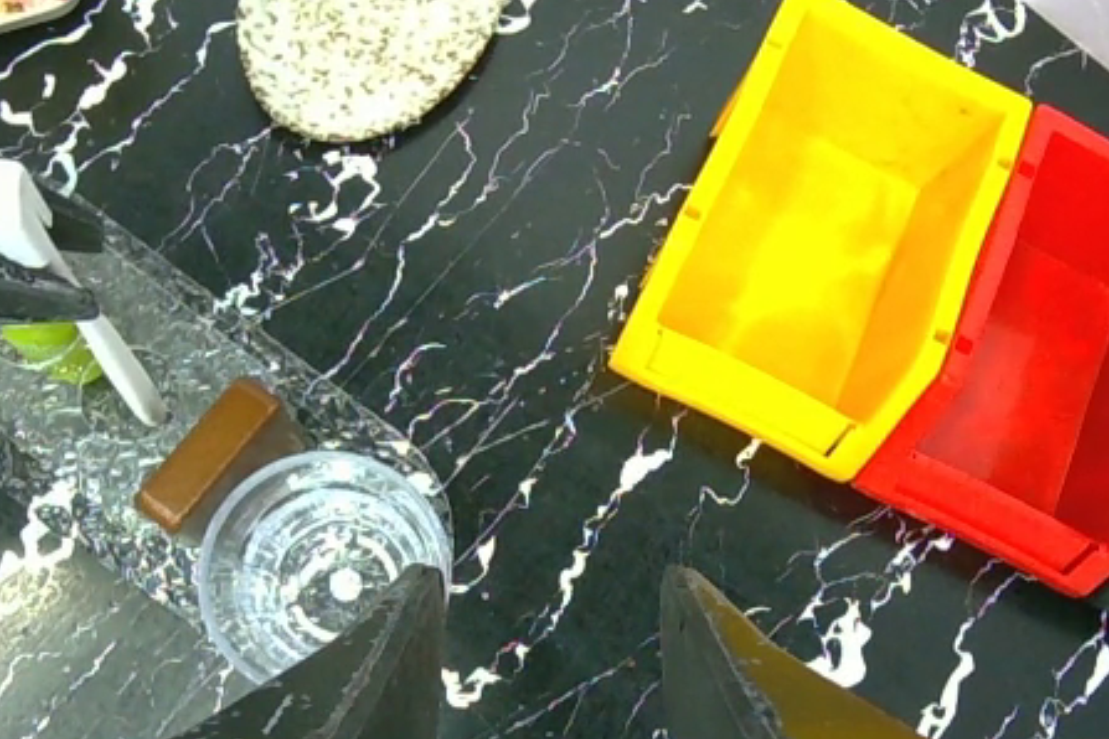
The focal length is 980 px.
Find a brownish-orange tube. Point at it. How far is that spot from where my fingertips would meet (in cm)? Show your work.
Where the fingertips would meet: pixel (556, 596), depth ≈ 14.9 cm
Brownish-orange tube: pixel (212, 455), depth ≈ 33.6 cm
Ahead = object depth - fingertip depth = 33.6 - 14.9 = 18.7 cm
Right of the fingertips ≈ -12.1 cm
Down from the fingertips ≈ -2.4 cm
Straight-line distance = sqrt(ahead^2 + right^2 + down^2) = sqrt(18.7^2 + (-12.1)^2 + (-2.4)^2) = 22.4 cm
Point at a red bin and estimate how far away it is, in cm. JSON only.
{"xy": [1068, 373], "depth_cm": 48.7}
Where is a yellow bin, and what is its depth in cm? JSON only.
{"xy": [832, 236], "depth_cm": 48.2}
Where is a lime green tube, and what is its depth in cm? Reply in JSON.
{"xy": [58, 350], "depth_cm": 34.7}
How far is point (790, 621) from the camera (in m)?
0.444
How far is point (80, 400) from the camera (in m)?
0.390
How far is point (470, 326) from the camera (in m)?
0.446
